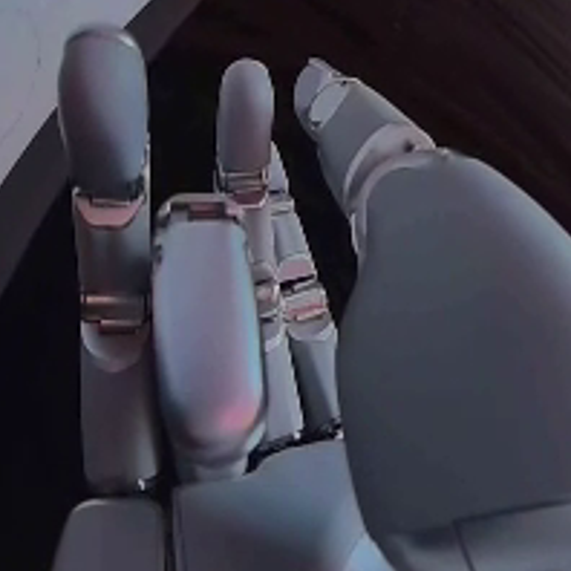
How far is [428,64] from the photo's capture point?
1079 mm

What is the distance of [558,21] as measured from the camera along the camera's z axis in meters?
1.72

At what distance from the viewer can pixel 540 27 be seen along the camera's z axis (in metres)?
1.56

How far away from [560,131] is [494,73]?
400 millimetres

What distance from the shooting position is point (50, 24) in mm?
186

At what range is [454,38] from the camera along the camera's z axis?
1186mm

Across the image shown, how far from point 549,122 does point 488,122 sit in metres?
0.45

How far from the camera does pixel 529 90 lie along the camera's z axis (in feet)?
4.23

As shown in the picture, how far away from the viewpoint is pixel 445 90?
1.07m

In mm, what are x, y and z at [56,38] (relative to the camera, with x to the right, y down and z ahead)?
(-145, -110, 197)

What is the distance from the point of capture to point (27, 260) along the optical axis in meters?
0.28

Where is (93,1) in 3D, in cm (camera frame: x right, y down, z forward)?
(-13.2, -13.9, 21.2)

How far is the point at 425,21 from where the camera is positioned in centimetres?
115.2

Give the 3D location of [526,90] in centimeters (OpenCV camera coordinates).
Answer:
(96.9, -62.4, 127.6)
